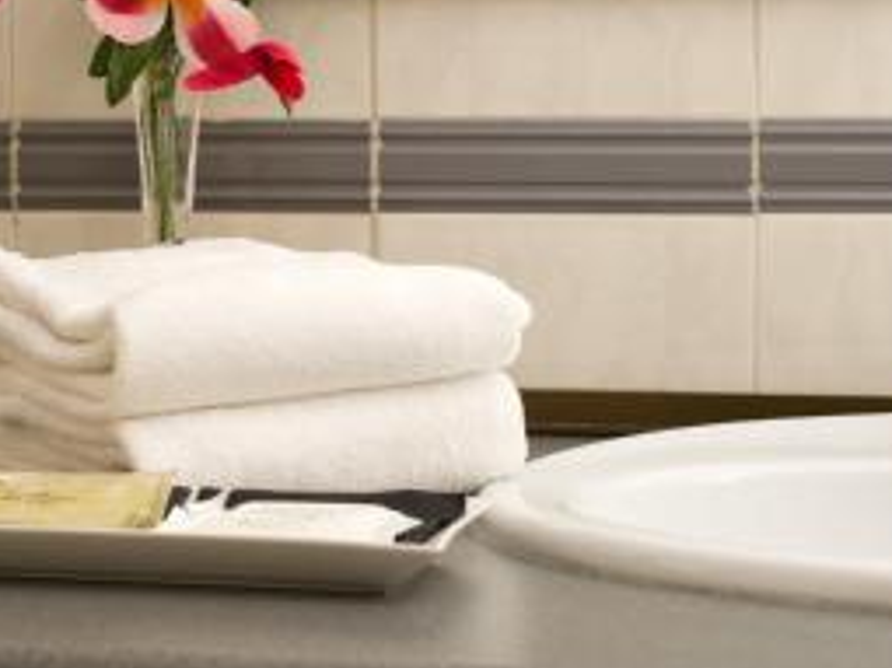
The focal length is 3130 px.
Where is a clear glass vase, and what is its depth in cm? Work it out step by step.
Location: (166, 148)
Edge pixels: (162, 54), (169, 243)
Size in the image = sqrt((169 - 162)^2 + (243 - 54)^2) = 189 px
Actual size: about 8.8 cm
Depth = focal length * actual size / size in the image = 3130 * 8.8 / 189 = 145.7 cm
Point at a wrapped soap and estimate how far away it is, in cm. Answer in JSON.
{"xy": [40, 498], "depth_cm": 113.6}
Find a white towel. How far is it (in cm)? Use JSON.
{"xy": [236, 327], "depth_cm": 119.1}
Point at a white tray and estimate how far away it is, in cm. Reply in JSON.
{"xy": [110, 550], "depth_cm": 110.3}
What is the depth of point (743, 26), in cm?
153.0
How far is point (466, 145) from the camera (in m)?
1.556
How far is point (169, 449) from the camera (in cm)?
119.1
